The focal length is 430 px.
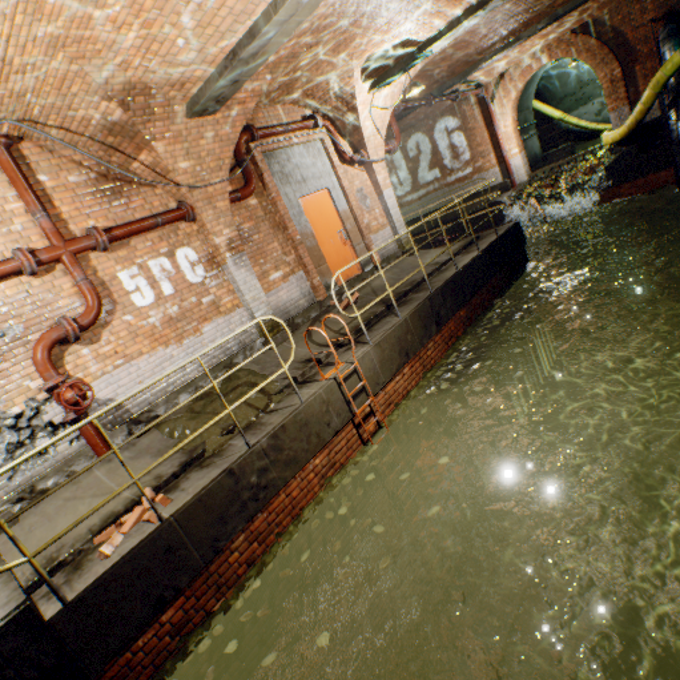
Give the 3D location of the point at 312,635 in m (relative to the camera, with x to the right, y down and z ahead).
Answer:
(-0.37, 3.88, 5.45)

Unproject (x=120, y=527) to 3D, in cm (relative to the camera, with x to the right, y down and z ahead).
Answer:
(-242, 207, 463)

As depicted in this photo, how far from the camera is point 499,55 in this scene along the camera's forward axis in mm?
12422

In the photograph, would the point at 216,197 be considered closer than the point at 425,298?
Yes

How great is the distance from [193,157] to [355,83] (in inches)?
172

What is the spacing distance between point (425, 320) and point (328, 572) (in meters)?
4.65

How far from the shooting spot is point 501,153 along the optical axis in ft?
58.6

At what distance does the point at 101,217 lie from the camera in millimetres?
6568

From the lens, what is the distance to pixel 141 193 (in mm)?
7052

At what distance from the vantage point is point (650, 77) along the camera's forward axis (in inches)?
561

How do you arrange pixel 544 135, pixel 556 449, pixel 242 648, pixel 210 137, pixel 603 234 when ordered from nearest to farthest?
pixel 242 648 < pixel 210 137 < pixel 556 449 < pixel 603 234 < pixel 544 135

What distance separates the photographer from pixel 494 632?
666 centimetres

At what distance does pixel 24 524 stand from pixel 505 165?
757 inches

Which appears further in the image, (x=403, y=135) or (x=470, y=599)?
(x=403, y=135)

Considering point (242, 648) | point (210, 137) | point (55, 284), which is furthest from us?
point (210, 137)

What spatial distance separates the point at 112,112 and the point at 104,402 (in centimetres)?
397

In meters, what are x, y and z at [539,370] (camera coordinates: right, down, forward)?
(5.58, 0.87, 11.84)

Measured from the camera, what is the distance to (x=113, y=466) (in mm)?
5804

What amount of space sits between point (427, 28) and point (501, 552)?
1002 cm

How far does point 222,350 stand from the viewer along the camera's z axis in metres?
7.65

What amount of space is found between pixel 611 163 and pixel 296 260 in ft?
38.0

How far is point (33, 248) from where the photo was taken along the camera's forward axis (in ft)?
19.4

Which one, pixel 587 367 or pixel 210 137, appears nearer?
pixel 210 137
